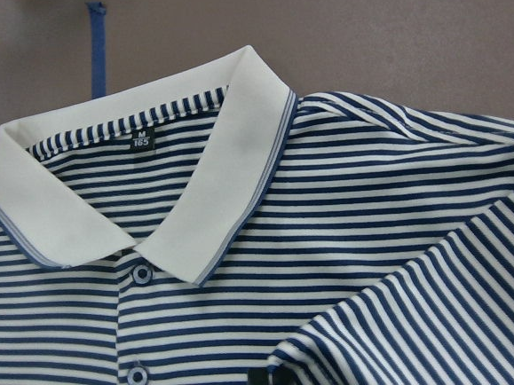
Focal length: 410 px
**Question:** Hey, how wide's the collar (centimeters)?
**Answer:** 16.0 centimetres.

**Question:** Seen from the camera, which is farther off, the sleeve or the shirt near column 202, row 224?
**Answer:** The shirt.

